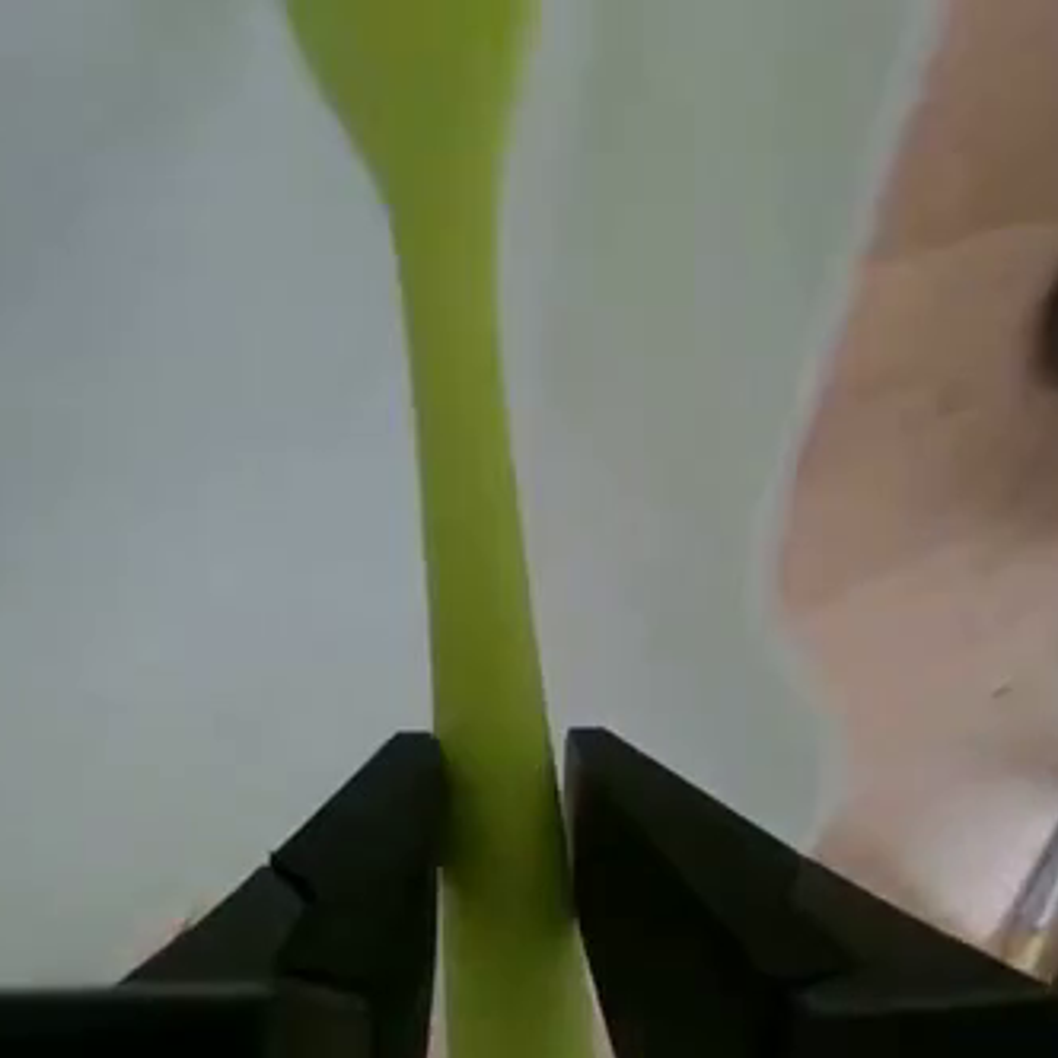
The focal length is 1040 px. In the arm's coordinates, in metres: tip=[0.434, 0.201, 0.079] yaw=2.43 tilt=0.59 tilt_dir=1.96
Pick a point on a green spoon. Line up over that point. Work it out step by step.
Green spoon: pixel (412, 58)
Going straight down, the gripper lands at: (218, 474)
Gap right in the image: about 0.024 m
Gap up in the image: about 0.059 m
Image right, in the arm's axes = (cos(yaw), sin(yaw)) = (cos(2.43), sin(2.43)) = (-0.757, 0.653)
Image up, in the arm's axes = (-sin(yaw), cos(yaw)) = (-0.653, -0.757)
Move = gap right * image right + gap up * image up = 0.024 * (-0.757, 0.653) + 0.059 * (-0.653, -0.757) = (-0.057, -0.029) m
New position = tip + move = (0.434, 0.201) + (-0.057, -0.029) = (0.377, 0.172) m
Distance to move = sqrt((-0.057)^2 + (-0.029)^2) = 0.064 m
Lined up before moving (within 0.02 m)? 0.064 >= 0.02, so no
